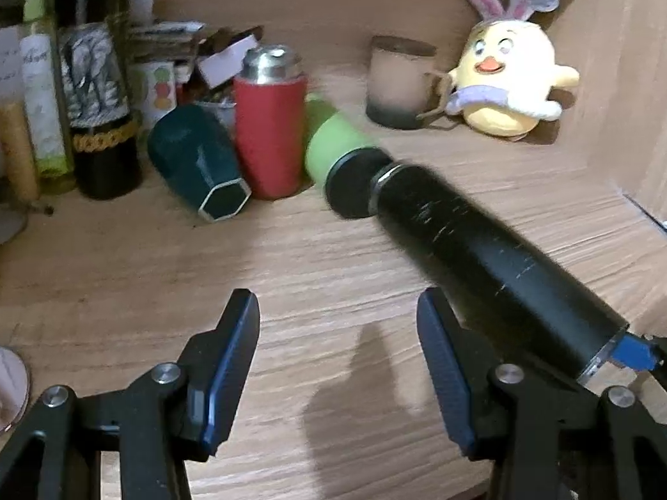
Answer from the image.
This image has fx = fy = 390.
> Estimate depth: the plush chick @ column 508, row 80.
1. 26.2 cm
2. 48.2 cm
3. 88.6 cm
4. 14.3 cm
2.
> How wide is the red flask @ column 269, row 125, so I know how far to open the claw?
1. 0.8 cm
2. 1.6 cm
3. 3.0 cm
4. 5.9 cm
4.
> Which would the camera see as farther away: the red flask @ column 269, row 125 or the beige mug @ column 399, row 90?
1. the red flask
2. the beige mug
2.
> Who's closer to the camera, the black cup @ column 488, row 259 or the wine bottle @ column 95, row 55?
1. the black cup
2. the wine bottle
1.
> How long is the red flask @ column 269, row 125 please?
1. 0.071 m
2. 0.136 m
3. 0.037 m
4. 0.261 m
2.
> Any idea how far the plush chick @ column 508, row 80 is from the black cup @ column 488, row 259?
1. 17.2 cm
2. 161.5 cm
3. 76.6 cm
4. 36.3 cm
4.
